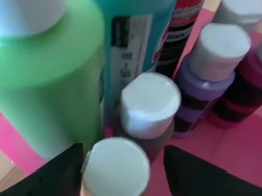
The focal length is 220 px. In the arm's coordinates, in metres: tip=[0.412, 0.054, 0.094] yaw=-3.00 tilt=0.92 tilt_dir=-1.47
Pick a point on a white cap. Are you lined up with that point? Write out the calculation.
White cap: at (115, 173)
Where the gripper would land, going straight down: (124, 153)
Offset right in the image ≈ -0.006 m
Offset up in the image ≈ -0.015 m
Image right, in the arm's axes = (cos(yaw), sin(yaw)) = (cos(-3.00), sin(-3.00)) = (-0.990, -0.141)
Image up, in the arm's axes = (-sin(yaw), cos(yaw)) = (0.141, -0.990)
Move = offset right × image right + offset up × image up = -0.006 × (-0.990, -0.141) + (-0.015) × (0.141, -0.990) = (0.004, 0.016) m
Goal = tip + move = (0.412, 0.054) + (0.004, 0.016) = (0.416, 0.070) m
Length of the move = √(0.004² + 0.016²) = 0.016 m
Lined up (within 0.02 m)? 0.016 < 0.02, so yes
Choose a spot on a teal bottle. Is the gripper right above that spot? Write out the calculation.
Teal bottle: at (139, 27)
Where the gripper would land, going straight down: (124, 153)
Offset right in the image ≈ 0.004 m
Offset up in the image ≈ 0.045 m
Image right, in the arm's axes = (cos(yaw), sin(yaw)) = (cos(-3.00), sin(-3.00)) = (-0.990, -0.141)
Image up, in the arm's axes = (-sin(yaw), cos(yaw)) = (0.141, -0.990)
Move = offset right × image right + offset up × image up = 0.004 × (-0.990, -0.141) + 0.045 × (0.141, -0.990) = (0.002, -0.045) m
Goal = tip + move = (0.412, 0.054) + (0.002, -0.045) = (0.414, 0.009) m
Length of the move = √(0.002² + (-0.045)²) = 0.045 m
Lined up (within 0.02 m)? 0.045 ≥ 0.02, so no
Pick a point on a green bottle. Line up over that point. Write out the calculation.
Green bottle: at (37, 71)
Where the gripper would land, going straight down: (124, 153)
Offset right in the image ≈ -0.031 m
Offset up in the image ≈ 0.000 m
Image right, in the arm's axes = (cos(yaw), sin(yaw)) = (cos(-3.00), sin(-3.00)) = (-0.990, -0.141)
Image up, in the arm's axes = (-sin(yaw), cos(yaw)) = (0.141, -0.990)
Move = offset right × image right + offset up × image up = -0.031 × (-0.990, -0.141) + 0.000 × (0.141, -0.990) = (0.031, 0.004) m
Goal = tip + move = (0.412, 0.054) + (0.031, 0.004) = (0.443, 0.058) m
Length of the move = √(0.031² + 0.004²) = 0.031 m
Already lined up (within 0.02 m)? 0.031 ≥ 0.02, so no
